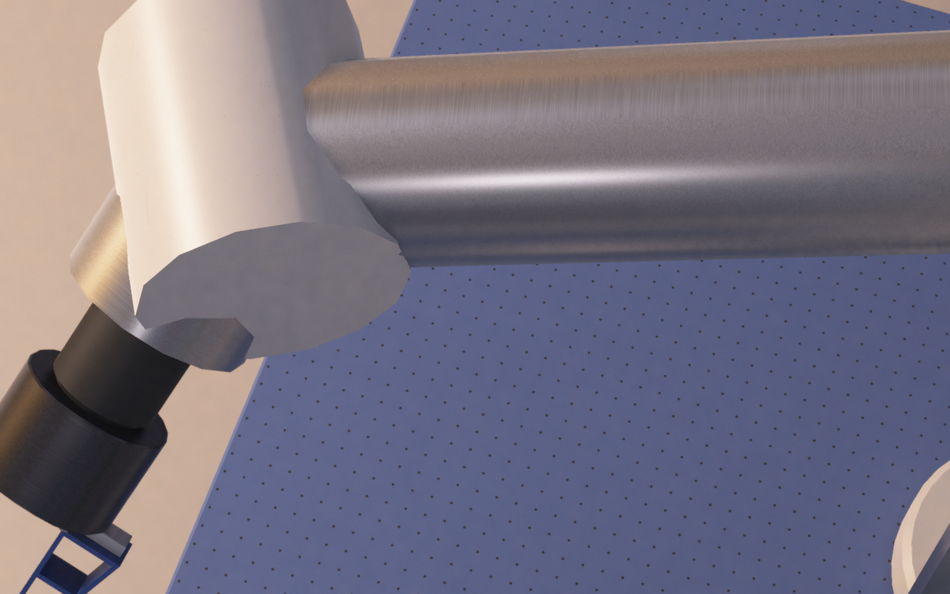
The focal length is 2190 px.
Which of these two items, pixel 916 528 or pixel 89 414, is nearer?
pixel 89 414

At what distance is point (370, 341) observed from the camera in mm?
1199

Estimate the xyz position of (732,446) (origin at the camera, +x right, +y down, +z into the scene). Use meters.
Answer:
(0.138, 0.080, 1.176)

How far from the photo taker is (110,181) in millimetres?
2116

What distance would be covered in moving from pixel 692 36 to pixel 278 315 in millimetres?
523

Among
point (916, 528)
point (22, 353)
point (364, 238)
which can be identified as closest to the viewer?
point (364, 238)

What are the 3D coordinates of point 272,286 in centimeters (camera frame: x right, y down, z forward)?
(-7.6, -0.4, 82.4)

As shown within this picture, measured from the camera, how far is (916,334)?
121.1cm

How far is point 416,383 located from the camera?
118.8cm

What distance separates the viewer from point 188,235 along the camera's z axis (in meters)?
0.791

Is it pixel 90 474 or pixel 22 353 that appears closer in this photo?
pixel 90 474

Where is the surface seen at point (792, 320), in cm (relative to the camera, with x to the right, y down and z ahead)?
(17.5, 1.3, 121.3)

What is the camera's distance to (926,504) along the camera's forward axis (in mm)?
1126

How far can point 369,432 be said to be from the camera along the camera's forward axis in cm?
117.3

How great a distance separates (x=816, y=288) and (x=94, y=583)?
492mm

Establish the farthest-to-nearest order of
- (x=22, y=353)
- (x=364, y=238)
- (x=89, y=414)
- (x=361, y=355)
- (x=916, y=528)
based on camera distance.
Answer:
1. (x=22, y=353)
2. (x=361, y=355)
3. (x=916, y=528)
4. (x=89, y=414)
5. (x=364, y=238)

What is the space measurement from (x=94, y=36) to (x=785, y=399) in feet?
3.892

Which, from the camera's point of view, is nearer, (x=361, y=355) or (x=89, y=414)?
(x=89, y=414)

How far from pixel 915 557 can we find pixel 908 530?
0.051ft

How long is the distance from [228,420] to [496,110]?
1.243m

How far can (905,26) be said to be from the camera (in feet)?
4.291

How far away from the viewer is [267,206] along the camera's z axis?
78.8cm

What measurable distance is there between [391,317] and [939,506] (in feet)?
1.020
